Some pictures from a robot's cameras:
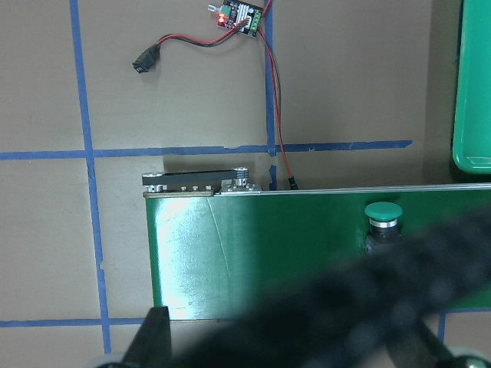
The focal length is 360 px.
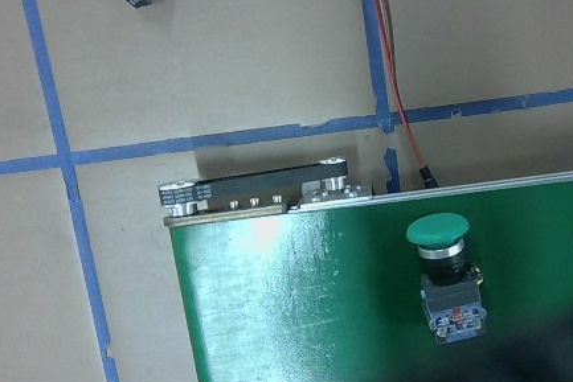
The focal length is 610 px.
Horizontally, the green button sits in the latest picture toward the right.
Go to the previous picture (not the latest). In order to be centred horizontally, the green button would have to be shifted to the left.
